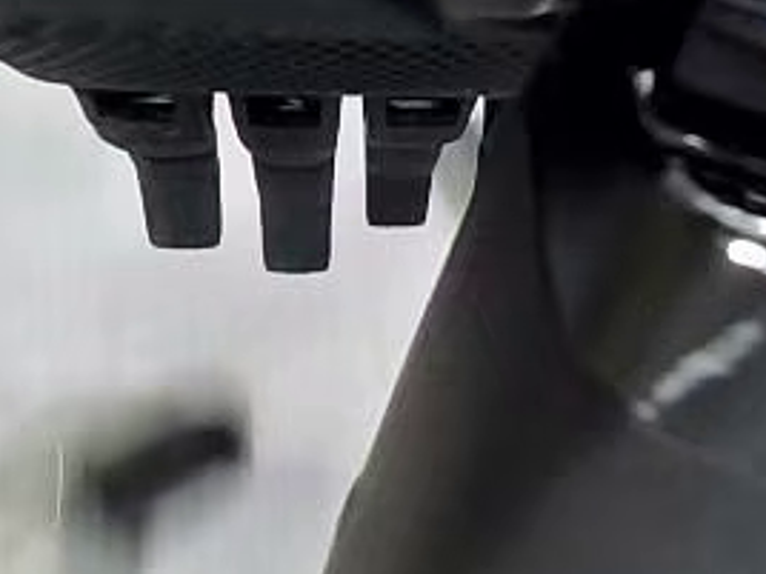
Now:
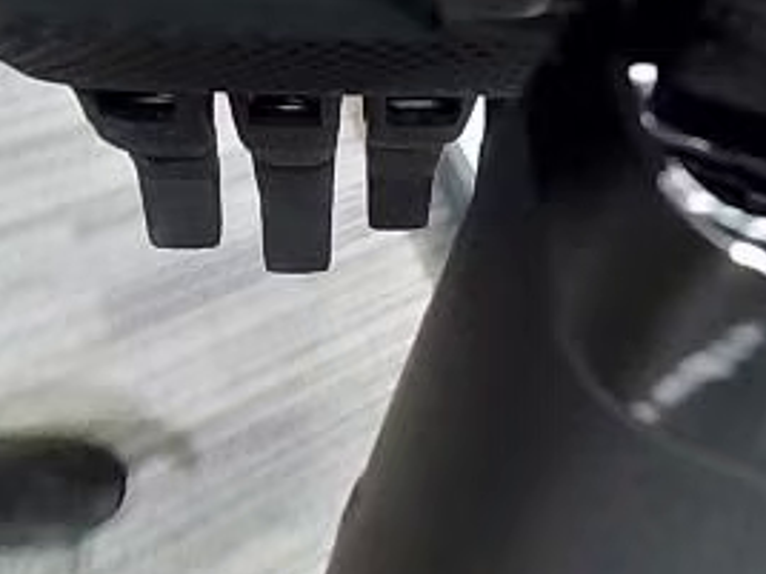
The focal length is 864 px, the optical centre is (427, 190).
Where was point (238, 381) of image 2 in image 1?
out of view
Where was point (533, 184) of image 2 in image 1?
on the gripper
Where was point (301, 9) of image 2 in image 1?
on the gripper
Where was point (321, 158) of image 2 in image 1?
on the gripper
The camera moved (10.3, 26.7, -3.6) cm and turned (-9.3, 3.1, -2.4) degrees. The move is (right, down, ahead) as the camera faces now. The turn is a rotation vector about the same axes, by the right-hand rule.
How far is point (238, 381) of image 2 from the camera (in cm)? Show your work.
Match in image 1: out of view, so can't triangulate
Depth ≈ 59.7 cm
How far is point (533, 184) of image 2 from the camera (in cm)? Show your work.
Match in image 1: it moves with the camera, so can't triangulate
Depth ≈ 6.6 cm
